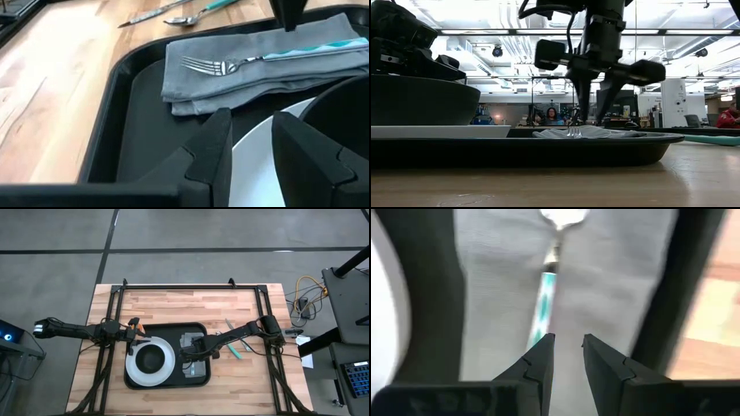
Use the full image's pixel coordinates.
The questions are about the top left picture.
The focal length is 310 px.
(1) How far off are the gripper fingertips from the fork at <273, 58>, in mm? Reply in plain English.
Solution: Distance from the claw tips to the fork at <273, 58> is estimated at 235 millimeters.
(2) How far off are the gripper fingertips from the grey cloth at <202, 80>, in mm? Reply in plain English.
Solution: Distance from the claw tips to the grey cloth at <202, 80> is estimated at 219 millimeters.
